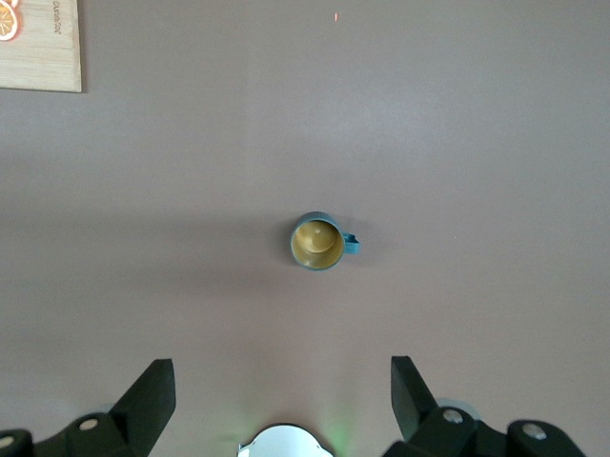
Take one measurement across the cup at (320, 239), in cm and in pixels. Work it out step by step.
Physical span ≈ 9.8 cm
Endpoints: (306, 213), (334, 265)
Span in the image = √((334 - 306)² + (265 - 213)²) = 59 px
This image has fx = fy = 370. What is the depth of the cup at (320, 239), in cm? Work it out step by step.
Depth = focal length × physical span / span in the image = 370 × 9.8 / 59 = 61.5 cm
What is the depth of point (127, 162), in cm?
63.4
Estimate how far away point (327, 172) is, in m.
0.628
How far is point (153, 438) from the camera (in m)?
0.128
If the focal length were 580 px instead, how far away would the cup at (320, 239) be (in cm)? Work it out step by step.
Depth = focal length × physical span / span in the image = 580 × 9.8 / 59 = 96.3 cm
